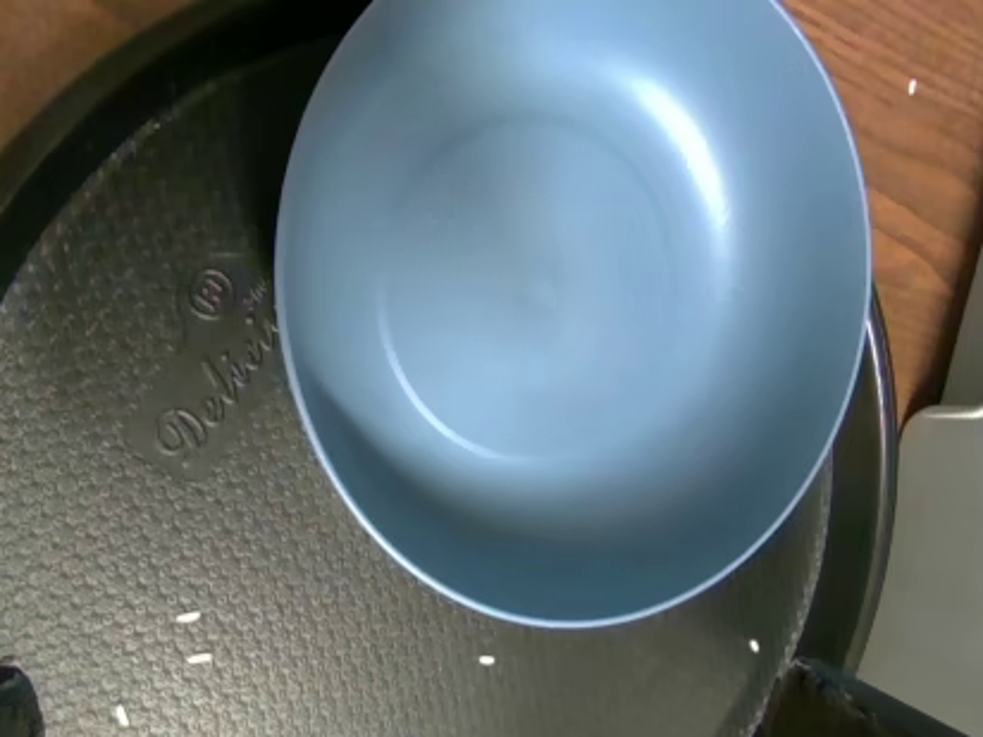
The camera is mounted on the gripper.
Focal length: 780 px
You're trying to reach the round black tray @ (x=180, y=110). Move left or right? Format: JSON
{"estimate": "left"}

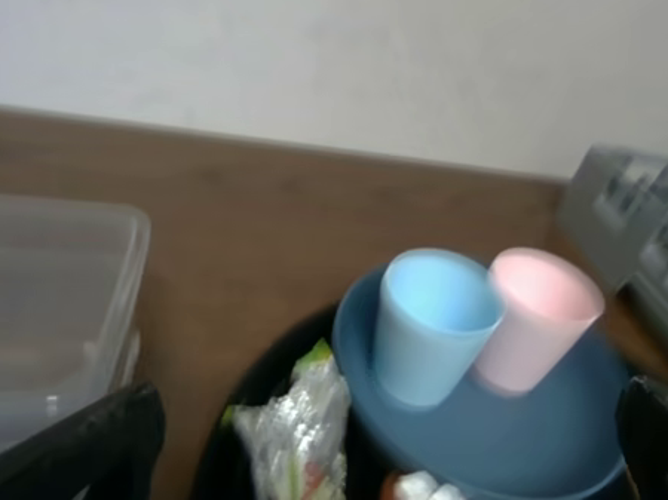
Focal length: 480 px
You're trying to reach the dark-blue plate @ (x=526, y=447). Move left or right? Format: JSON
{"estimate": "right"}

